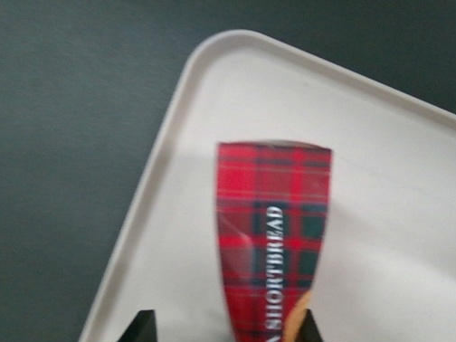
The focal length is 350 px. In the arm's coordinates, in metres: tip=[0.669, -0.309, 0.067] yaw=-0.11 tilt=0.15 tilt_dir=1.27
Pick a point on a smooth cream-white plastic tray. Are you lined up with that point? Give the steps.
Smooth cream-white plastic tray: at (425, 221)
Spot straight below the gripper: (225, 287)
Error right in the image ≈ 0.129 m
Error up in the image ≈ 0.040 m
Image right, in the arm's axes = (cos(yaw), sin(yaw)) = (cos(-0.11), sin(-0.11)) = (0.994, -0.110)
Image up, in the arm's axes = (-sin(yaw), cos(yaw)) = (0.110, 0.994)
Move = error right · image right + error up · image up = 0.129 · (0.994, -0.110) + 0.040 · (0.110, 0.994) = (0.133, 0.026) m
Goal = tip + move = (0.669, -0.309) + (0.133, 0.026) = (0.802, -0.283) m
Distance to move = √(0.133² + 0.026²) = 0.136 m
Lined up (within 0.02 m)? 0.136 ≥ 0.02, so no
